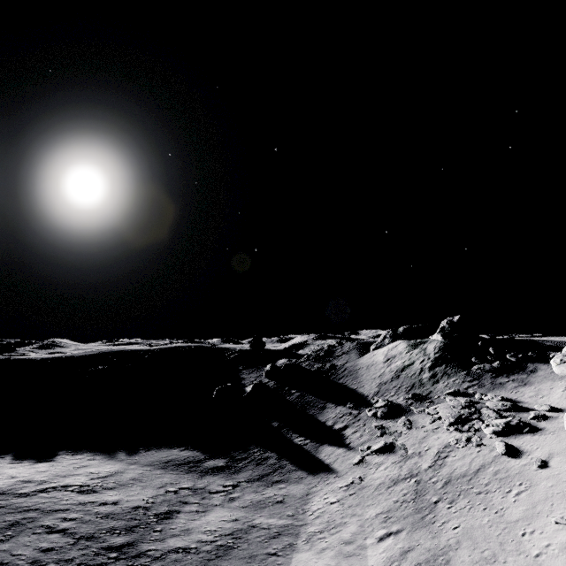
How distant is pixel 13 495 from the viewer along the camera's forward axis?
1792 cm

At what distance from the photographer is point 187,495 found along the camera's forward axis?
754 inches

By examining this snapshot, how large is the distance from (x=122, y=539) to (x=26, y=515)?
634 centimetres

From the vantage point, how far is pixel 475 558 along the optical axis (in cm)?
1170

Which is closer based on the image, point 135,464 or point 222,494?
point 222,494

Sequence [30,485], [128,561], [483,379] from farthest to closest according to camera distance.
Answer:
[483,379] → [30,485] → [128,561]

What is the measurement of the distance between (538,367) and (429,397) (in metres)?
9.79

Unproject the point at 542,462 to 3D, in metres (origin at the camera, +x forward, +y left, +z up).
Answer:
(15.23, -13.97, -9.64)

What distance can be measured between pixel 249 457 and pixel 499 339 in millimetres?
30340

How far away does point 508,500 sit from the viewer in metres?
14.0

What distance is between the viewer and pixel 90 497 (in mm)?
18188

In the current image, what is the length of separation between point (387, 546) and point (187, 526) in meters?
10.8

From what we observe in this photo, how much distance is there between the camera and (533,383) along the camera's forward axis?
928 inches

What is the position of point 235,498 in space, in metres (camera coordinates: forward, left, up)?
(18.92, 3.16, -14.40)

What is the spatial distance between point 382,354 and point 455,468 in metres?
20.8

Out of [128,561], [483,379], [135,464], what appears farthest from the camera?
[483,379]

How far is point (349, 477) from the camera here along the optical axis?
19984 millimetres

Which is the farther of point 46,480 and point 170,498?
point 46,480

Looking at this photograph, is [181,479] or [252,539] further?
[181,479]

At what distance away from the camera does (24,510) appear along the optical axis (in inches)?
645

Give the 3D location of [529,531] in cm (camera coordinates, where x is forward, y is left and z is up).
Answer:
(1212, -1055, -1066)

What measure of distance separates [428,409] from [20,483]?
3122cm

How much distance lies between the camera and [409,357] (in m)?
34.3
